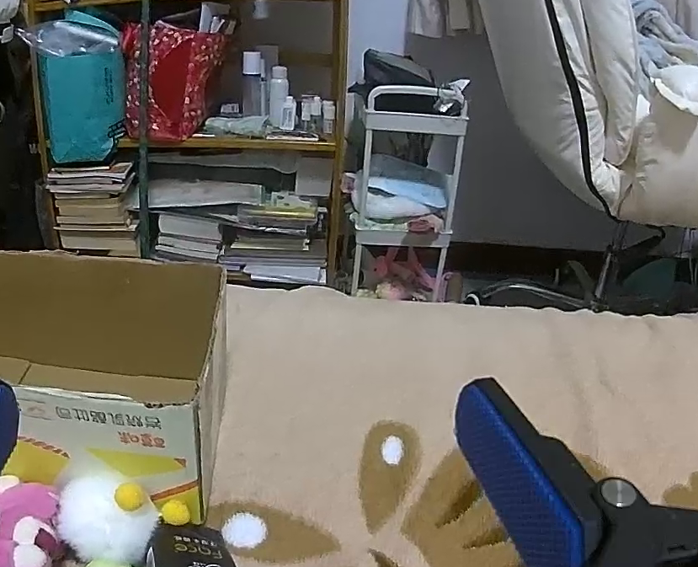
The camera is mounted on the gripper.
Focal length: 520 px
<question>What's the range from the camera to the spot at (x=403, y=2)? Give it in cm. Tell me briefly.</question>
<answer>The spot at (x=403, y=2) sits 118.0 cm from the camera.</answer>
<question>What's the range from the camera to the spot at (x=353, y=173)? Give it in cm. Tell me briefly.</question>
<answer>The spot at (x=353, y=173) sits 114.1 cm from the camera.</answer>
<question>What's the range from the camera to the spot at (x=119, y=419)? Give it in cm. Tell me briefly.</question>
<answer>The spot at (x=119, y=419) sits 23.7 cm from the camera.</answer>
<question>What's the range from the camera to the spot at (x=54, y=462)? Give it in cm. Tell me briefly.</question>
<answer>The spot at (x=54, y=462) sits 25.3 cm from the camera.</answer>
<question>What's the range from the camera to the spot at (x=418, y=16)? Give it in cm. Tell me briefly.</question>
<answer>The spot at (x=418, y=16) sits 112.1 cm from the camera.</answer>
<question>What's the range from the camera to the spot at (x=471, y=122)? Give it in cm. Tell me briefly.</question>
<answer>The spot at (x=471, y=122) sits 133.5 cm from the camera.</answer>
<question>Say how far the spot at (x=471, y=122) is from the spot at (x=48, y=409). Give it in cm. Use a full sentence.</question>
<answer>The direct distance between the spot at (x=471, y=122) and the spot at (x=48, y=409) works out to 130.6 cm.</answer>
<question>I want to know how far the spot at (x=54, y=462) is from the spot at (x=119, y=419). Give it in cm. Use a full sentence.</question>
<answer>From the spot at (x=54, y=462) to the spot at (x=119, y=419) it is 6.7 cm.</answer>
